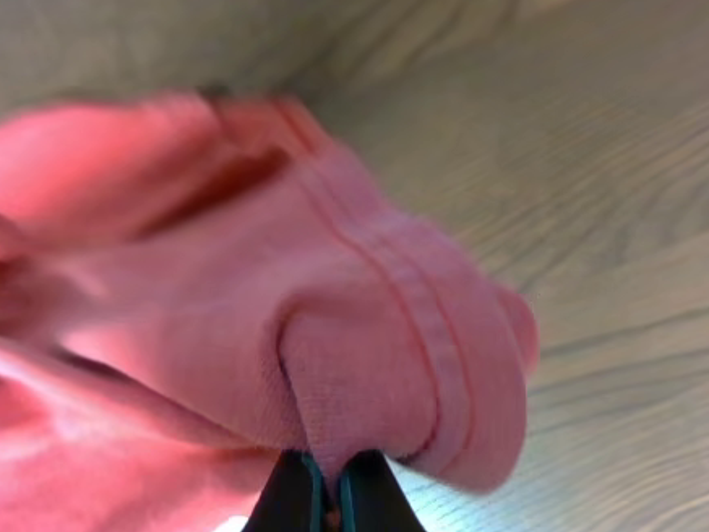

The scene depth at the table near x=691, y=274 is 0.365 metres.
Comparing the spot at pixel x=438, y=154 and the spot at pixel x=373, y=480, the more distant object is the spot at pixel x=438, y=154.
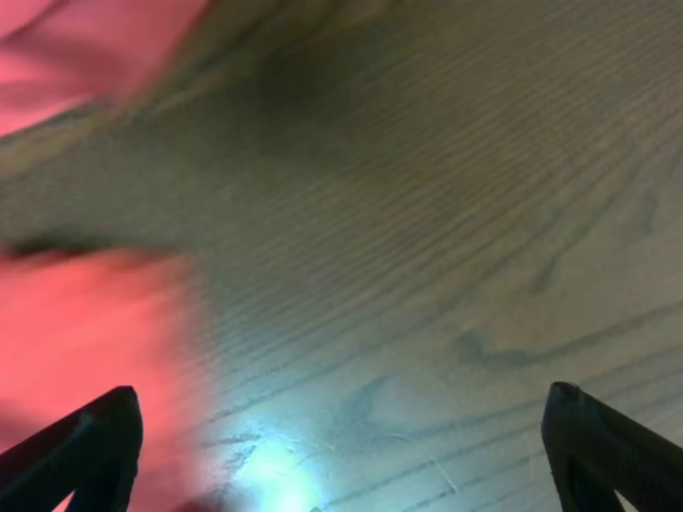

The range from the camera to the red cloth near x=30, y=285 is 0.235 metres.
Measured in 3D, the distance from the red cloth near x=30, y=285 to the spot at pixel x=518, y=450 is 0.279 metres.
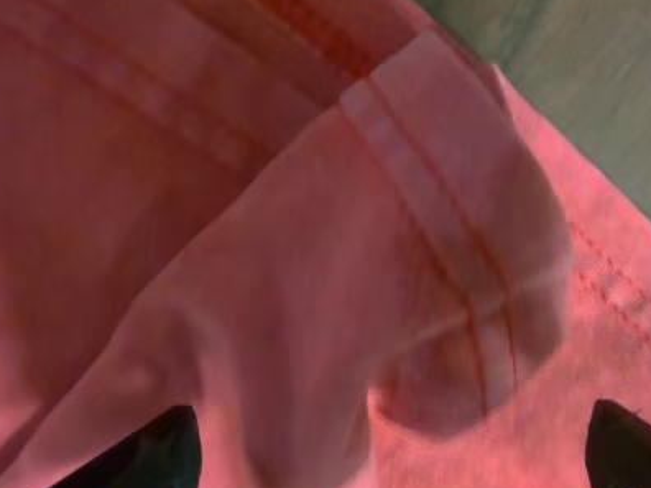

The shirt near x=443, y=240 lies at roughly 0.092 metres from the camera.
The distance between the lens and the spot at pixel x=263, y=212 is 0.099 metres.
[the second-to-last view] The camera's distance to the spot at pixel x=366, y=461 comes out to 0.253 metres.
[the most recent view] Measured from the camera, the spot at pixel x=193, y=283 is 0.103 metres away.
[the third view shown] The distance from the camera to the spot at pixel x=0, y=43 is 0.097 metres.
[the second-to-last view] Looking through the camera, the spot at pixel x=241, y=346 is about 0.246 metres away.
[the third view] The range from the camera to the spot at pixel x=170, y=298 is 0.104 metres.
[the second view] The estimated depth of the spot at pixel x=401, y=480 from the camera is 0.256 metres.
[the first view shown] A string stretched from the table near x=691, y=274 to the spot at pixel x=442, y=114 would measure 0.201 metres.
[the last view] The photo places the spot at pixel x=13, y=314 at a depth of 0.109 metres.
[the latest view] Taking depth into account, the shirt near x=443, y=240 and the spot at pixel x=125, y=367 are 0.066 metres apart.
